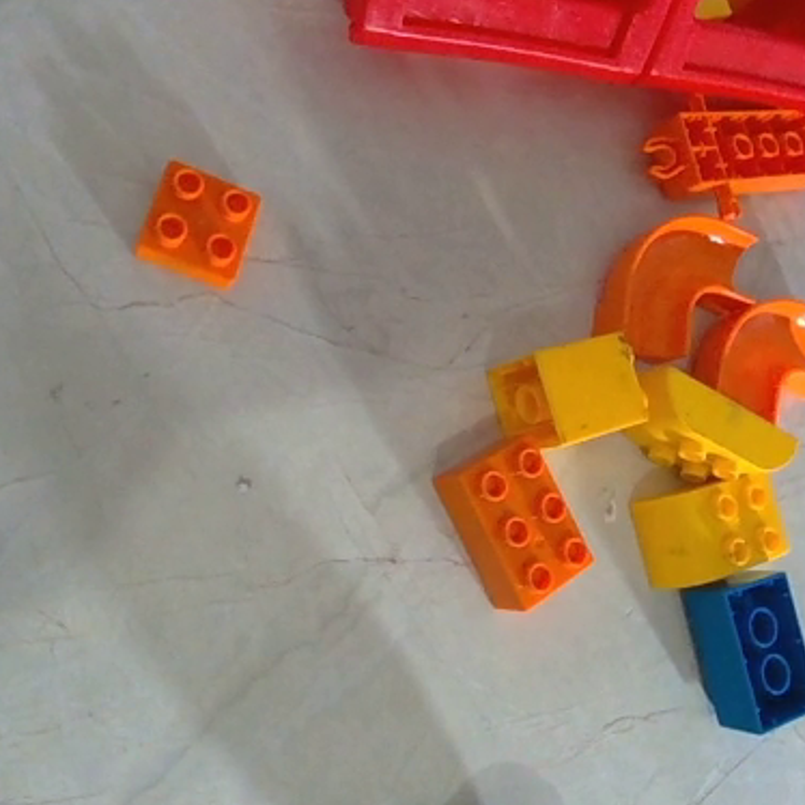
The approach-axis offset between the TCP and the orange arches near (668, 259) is 9.4 in.
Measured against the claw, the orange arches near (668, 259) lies right.
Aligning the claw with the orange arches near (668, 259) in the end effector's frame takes 4.4 in right and 2.1 in down.
